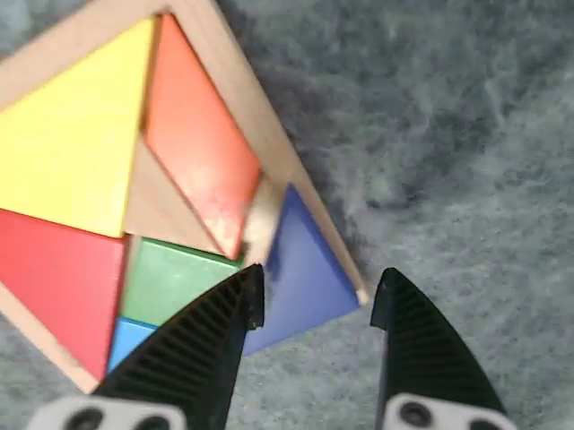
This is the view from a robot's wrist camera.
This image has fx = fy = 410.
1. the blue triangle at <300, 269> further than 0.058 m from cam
Yep.
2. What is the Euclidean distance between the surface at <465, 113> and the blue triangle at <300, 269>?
About 0.073 m.
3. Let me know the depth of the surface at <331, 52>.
About 0.121 m.
